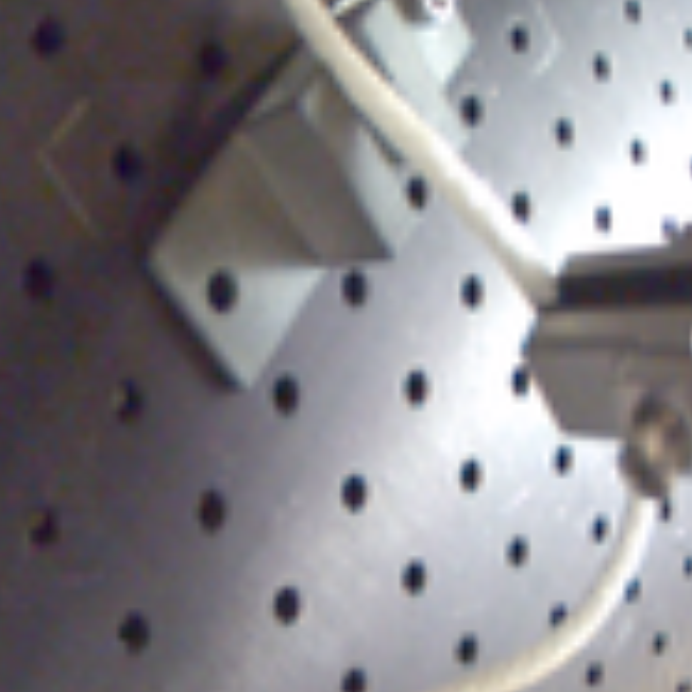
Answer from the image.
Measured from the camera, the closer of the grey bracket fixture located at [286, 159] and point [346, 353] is the grey bracket fixture located at [286, 159].
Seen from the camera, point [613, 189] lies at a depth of 9 inches.
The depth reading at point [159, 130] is 6 inches.
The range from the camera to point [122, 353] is 6 inches.
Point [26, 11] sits 5 inches from the camera.
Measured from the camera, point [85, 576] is 6 inches away.
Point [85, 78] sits 6 inches from the camera.
